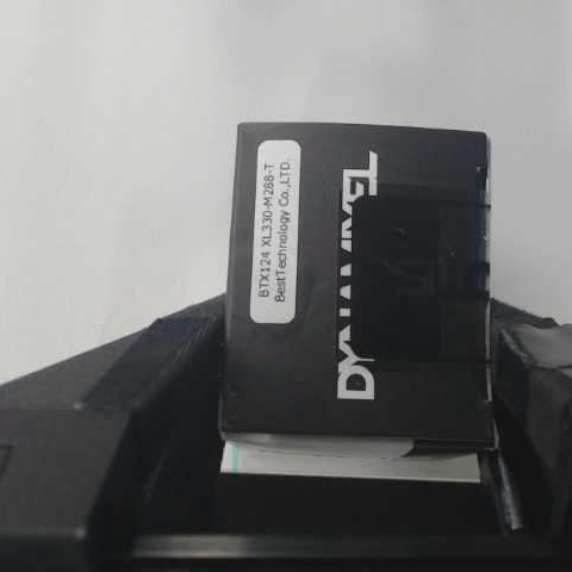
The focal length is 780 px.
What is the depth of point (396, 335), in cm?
12.7
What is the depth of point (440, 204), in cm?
13.2
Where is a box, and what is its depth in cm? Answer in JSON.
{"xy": [359, 297], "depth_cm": 12.8}
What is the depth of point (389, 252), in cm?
13.0
